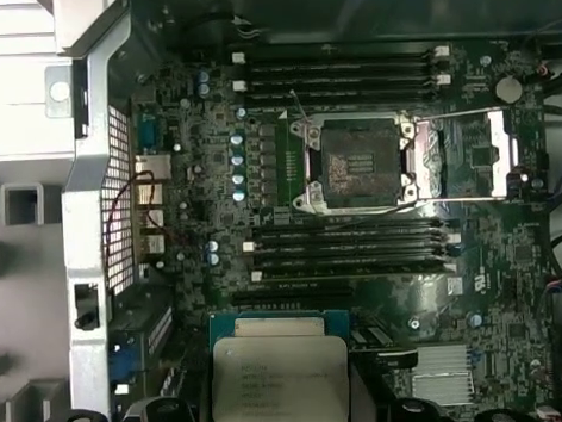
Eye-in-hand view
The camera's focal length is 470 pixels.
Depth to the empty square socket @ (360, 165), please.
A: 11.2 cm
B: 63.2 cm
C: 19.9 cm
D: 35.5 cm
D

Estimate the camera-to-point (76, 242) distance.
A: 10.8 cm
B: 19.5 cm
B

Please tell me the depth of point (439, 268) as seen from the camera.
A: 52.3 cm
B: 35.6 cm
B

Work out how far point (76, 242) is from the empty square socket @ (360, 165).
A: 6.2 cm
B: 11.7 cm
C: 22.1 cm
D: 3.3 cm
C

